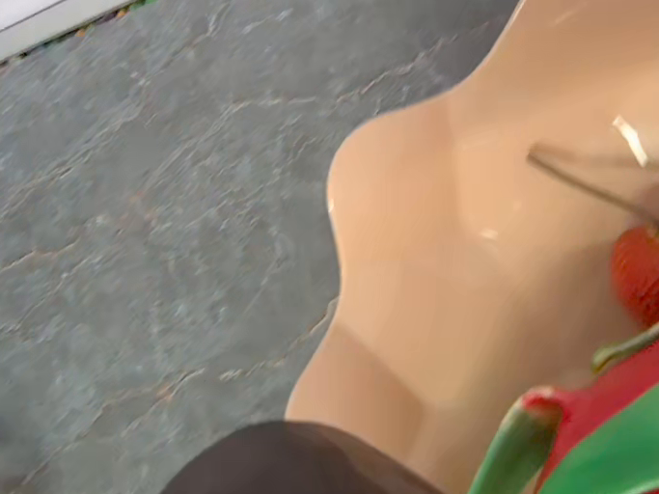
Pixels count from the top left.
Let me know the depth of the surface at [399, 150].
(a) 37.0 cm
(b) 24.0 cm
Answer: b
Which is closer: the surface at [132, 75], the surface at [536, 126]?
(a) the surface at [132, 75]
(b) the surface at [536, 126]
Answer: b
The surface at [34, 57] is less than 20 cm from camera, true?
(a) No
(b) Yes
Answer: a
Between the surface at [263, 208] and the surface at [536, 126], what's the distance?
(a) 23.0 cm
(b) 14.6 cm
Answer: b
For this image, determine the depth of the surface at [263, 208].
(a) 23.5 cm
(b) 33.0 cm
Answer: b
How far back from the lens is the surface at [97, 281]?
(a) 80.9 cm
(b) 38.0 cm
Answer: b
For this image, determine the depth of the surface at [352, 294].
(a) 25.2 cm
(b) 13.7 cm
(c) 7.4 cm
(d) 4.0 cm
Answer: a
